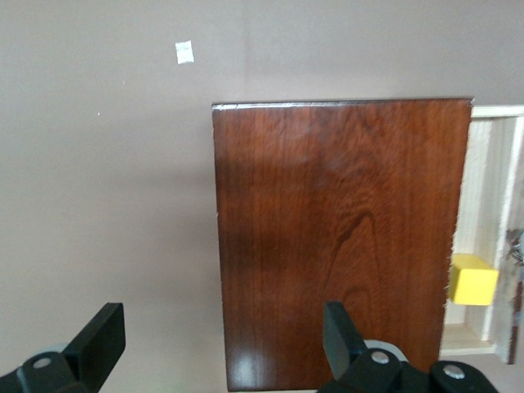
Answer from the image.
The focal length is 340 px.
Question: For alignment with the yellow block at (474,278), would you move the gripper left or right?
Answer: right

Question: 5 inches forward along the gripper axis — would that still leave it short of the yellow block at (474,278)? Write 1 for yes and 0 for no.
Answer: 1

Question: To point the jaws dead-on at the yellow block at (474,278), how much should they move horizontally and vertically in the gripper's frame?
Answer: right: 12.2 inches, down: 3.3 inches

